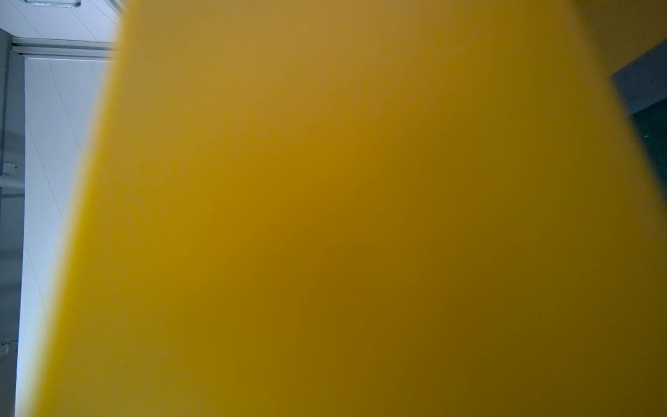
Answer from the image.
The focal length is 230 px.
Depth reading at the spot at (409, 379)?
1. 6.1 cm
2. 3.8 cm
2. 3.8 cm
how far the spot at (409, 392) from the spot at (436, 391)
0.4 cm
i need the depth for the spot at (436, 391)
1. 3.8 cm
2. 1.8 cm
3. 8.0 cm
1. 3.8 cm
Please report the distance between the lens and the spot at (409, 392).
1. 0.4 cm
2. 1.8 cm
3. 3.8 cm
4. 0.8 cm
3. 3.8 cm
